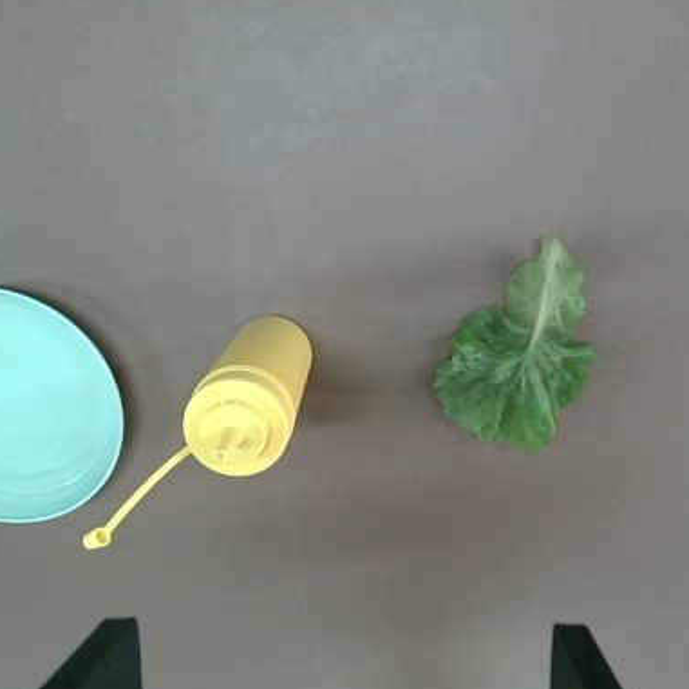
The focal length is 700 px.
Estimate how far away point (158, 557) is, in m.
0.620
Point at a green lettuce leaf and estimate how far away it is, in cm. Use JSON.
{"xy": [512, 373], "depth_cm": 55.4}
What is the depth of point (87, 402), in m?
0.566
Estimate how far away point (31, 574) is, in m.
0.624
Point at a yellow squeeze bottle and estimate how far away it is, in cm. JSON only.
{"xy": [239, 420], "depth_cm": 39.6}
